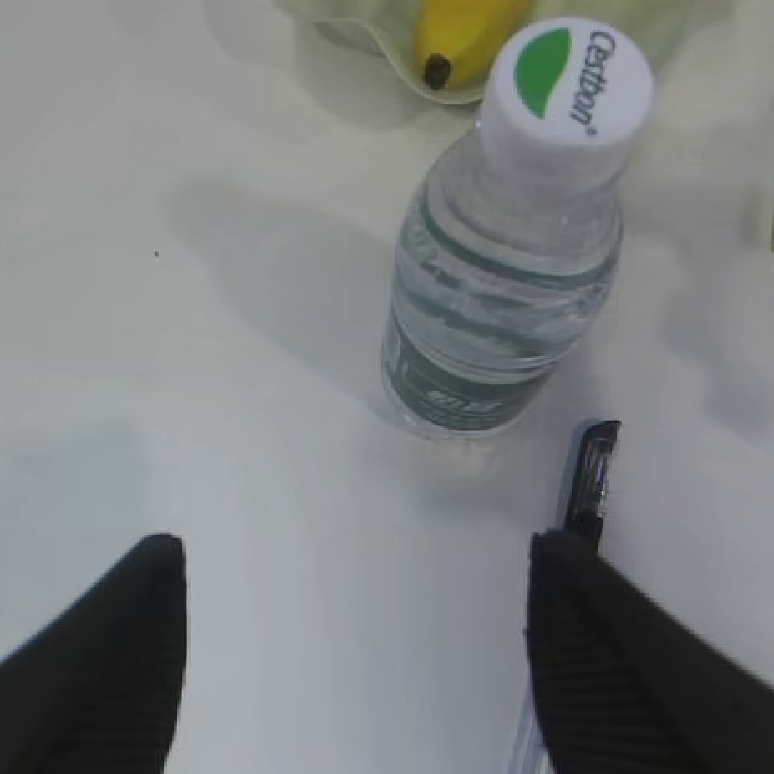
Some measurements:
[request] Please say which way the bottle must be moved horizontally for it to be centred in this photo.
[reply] Left
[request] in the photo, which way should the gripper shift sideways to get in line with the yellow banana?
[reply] Right
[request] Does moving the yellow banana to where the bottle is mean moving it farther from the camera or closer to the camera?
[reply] Closer
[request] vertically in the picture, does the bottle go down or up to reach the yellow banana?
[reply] Up
